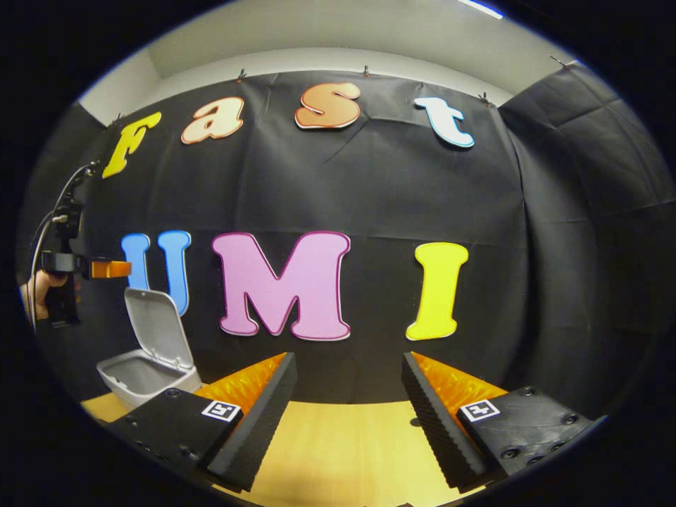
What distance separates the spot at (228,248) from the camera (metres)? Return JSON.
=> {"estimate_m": 0.519}
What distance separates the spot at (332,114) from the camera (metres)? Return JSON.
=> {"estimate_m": 0.561}
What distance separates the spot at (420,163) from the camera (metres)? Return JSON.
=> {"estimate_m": 0.551}
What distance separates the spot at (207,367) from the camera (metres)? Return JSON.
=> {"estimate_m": 0.526}
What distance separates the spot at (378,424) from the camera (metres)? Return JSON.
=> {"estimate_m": 0.453}
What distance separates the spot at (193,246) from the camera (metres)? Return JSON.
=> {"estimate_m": 0.525}
